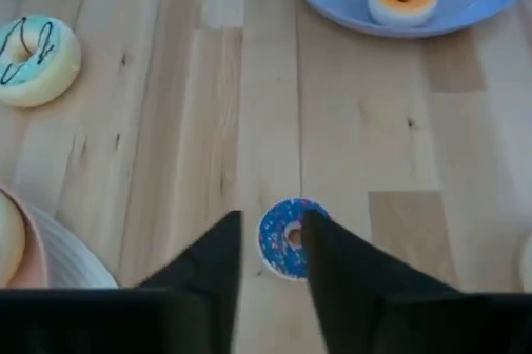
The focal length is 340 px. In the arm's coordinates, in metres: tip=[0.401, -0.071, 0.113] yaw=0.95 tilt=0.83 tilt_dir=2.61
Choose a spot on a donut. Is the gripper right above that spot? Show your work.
Donut: at (286, 237)
Where the gripper would land: (281, 282)
Gap right in the picture ≈ 0.005 m
Gap up in the picture ≈ 0.023 m
Picture right, in the arm's axes = (cos(yaw), sin(yaw)) = (cos(0.95), sin(0.95)) = (0.582, 0.813)
Picture up, in the arm's axes = (-sin(yaw), cos(yaw)) = (-0.813, 0.582)
Move = gap right * picture right + gap up * picture up = 0.005 * (0.582, 0.813) + 0.023 * (-0.813, 0.582) = (-0.016, 0.017) m
Target = tip + move = (0.401, -0.071) + (-0.016, 0.017) = (0.385, -0.054) m
Length of the move = sqrt((-0.016)^2 + 0.017^2) = 0.023 m
Lined up (within 0.02 m)? 0.023 >= 0.02, so no
